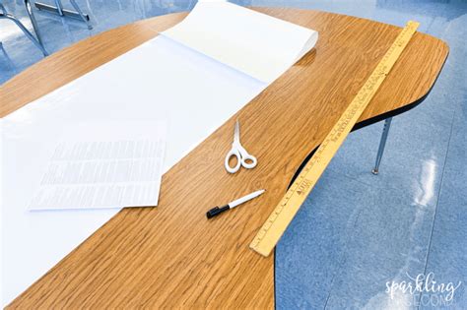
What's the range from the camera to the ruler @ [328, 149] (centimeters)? 121.5 cm.
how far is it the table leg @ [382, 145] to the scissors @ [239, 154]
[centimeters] 101.2 cm.
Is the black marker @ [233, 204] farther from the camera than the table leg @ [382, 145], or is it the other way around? The table leg.
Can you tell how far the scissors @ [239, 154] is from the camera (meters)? 1.191 m.
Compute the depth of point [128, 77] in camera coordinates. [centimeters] 144.2 cm.
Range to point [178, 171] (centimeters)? 116.5 cm.
